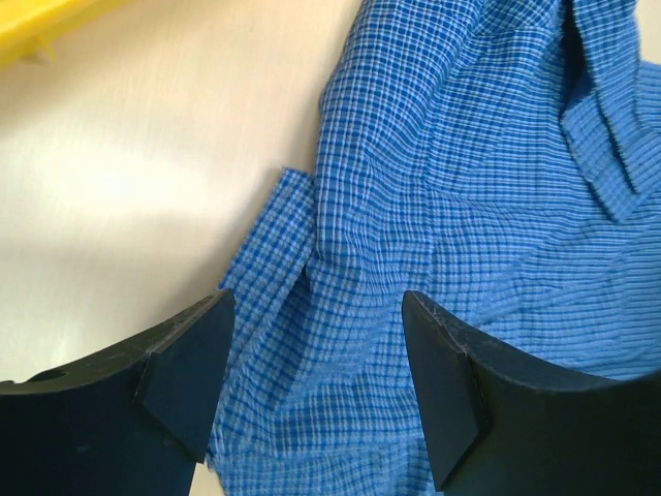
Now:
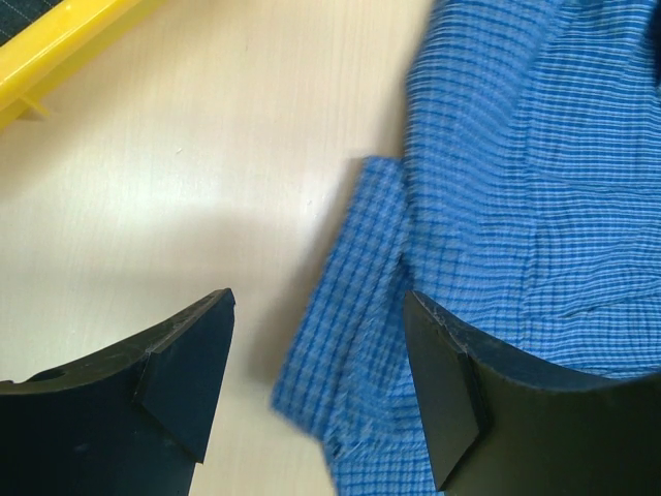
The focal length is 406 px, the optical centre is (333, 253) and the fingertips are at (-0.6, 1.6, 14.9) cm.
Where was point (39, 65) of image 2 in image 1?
[63, 7]
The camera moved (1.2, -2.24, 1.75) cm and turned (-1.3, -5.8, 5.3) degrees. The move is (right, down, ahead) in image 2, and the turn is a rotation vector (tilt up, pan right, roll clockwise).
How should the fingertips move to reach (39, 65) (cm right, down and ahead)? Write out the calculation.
Same point in image 1: (63, 7)
Lens distortion: small
With the camera's turn undone = (63, 7) rotated by (1.3, 5.8, -5.3) degrees = (95, 33)
Disparity in x = 95 − 39 = 56 px
Pixels from centre = 95 − 333 = -238 px
Depth = (focal length × move right − pixels from centre × move ahead) ÷ disparity = (406 × 1.2 − (-238) × 1.75) ÷ 56 = (487.2 − (-416.5)) ÷ 56 = 903.7 ÷ 56 = 16.1 cm
Right of the camera ≈ -11.8 cm
Down from the camera ≈ -7.6 cm
From the fingertips = (right, down, depth) − fingertips = (-11.8, -7.6, 16.1) − (-0.6, 1.6, 14.9) = (-11.2, -9.2, 1.2) cm
Between the fingers? no
